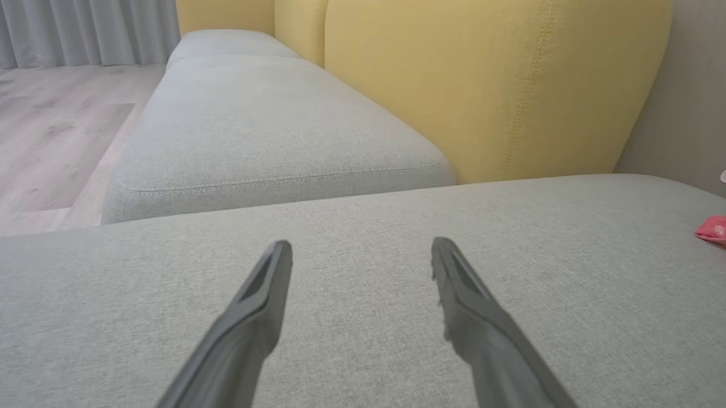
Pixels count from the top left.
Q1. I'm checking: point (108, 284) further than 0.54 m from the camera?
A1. No

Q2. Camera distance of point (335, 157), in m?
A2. 0.559

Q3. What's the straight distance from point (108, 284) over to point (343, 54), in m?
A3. 1.168

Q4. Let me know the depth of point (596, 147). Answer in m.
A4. 0.632

